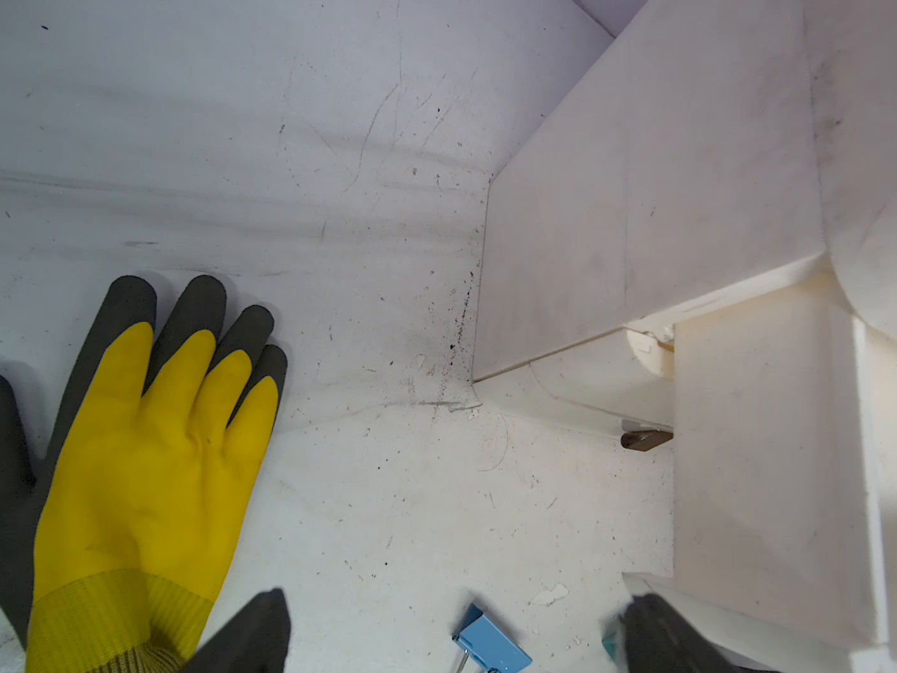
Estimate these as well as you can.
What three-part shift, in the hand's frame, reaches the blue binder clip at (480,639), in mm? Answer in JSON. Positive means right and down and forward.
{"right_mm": 10, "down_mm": 189, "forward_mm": 119}
